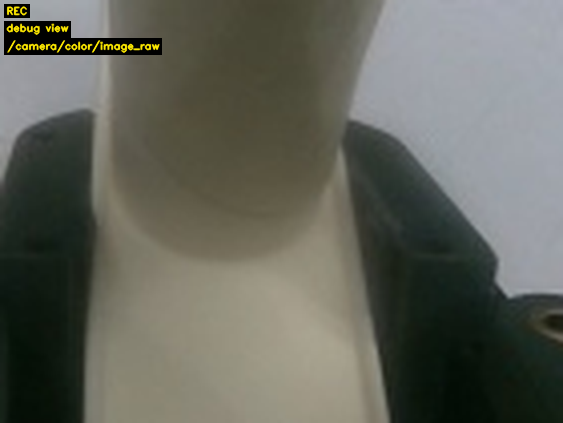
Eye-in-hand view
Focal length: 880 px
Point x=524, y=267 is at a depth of 0.218 m.
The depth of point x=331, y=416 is 0.081 m.
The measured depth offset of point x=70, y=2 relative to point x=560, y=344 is 0.166 m.
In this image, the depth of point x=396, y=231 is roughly 0.087 m.
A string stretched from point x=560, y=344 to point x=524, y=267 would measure 0.147 m.
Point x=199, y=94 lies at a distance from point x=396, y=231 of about 0.023 m.
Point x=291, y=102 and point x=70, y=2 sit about 0.180 m from each other.
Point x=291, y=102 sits 0.080 m from the camera.
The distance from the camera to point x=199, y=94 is 0.078 m.
